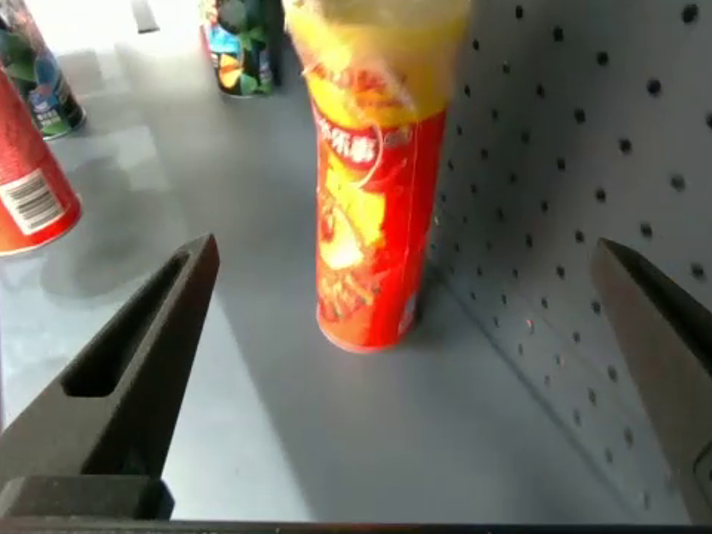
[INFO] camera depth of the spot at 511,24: 21.6 cm.
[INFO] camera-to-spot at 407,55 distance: 17.1 cm.
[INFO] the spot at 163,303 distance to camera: 9.6 cm.
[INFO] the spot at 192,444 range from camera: 29.0 cm.
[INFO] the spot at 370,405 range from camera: 30.8 cm.
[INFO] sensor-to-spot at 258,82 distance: 52.2 cm.
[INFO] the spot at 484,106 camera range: 25.2 cm.
